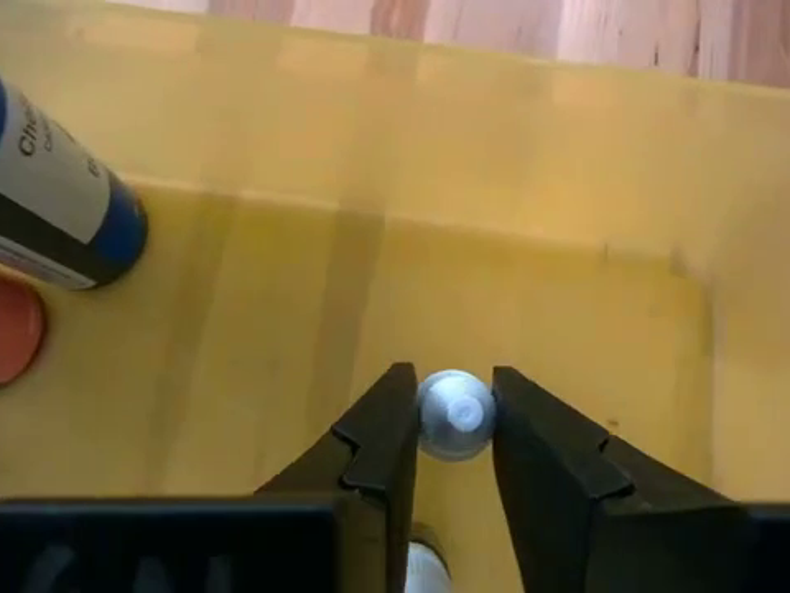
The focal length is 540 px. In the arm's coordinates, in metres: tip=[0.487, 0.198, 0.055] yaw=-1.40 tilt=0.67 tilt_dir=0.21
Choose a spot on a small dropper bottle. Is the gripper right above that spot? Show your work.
Small dropper bottle: pixel (458, 410)
Where the gripper would land: (464, 394)
Error right in the picture ≈ -0.002 m
Error up in the picture ≈ -0.006 m
Picture right, in the arm's axes = (cos(yaw), sin(yaw)) = (cos(-1.40), sin(-1.40)) = (0.170, -0.985)
Picture up, in the arm's axes = (-sin(yaw), cos(yaw)) = (0.985, 0.170)
Move = error right × picture right + error up × picture up = -0.002 × (0.170, -0.985) + (-0.006) × (0.985, 0.170) = (-0.006, 0.001) m
Target = tip + move = (0.487, 0.198) + (-0.006, 0.001) = (0.481, 0.199) m
Length of the move = √((-0.006)² + 0.001²) = 0.006 m
Lined up (within 0.02 m)? 0.006 < 0.02, so yes
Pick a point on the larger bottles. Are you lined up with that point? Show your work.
Larger bottles: pixel (10, 157)
Where the gripper would land: (464, 394)
Error right in the picture ≈ -0.085 m
Error up in the picture ≈ 0.040 m
Picture right, in the arm's axes = (cos(yaw), sin(yaw)) = (cos(-1.40), sin(-1.40)) = (0.170, -0.985)
Picture up, in the arm's axes = (-sin(yaw), cos(yaw)) = (0.985, 0.170)
Move = error right × picture right + error up × picture up = -0.085 × (0.170, -0.985) + 0.040 × (0.985, 0.170) = (0.025, 0.091) m
Target = tip + move = (0.487, 0.198) + (0.025, 0.091) = (0.512, 0.289) m
Length of the move = √(0.025² + 0.091²) = 0.094 m
Lined up (within 0.02 m)? 0.094 ≥ 0.02, so no
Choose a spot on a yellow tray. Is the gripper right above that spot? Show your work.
Yellow tray: pixel (741, 313)
Where the gripper would land: (464, 394)
Error right in the picture ≈ 0.084 m
Error up in the picture ≈ 0.028 m
Picture right, in the arm's axes = (cos(yaw), sin(yaw)) = (cos(-1.40), sin(-1.40)) = (0.170, -0.985)
Picture up, in the arm's axes = (-sin(yaw), cos(yaw)) = (0.985, 0.170)
Move = error right × picture right + error up × picture up = 0.084 × (0.170, -0.985) + 0.028 × (0.985, 0.170) = (0.042, -0.078) m
Target = tip + move = (0.487, 0.198) + (0.042, -0.078) = (0.529, 0.120) m
Length of the move = √(0.042² + (-0.078)²) = 0.089 m
Lined up (within 0.02 m)? 0.089 ≥ 0.02, so no
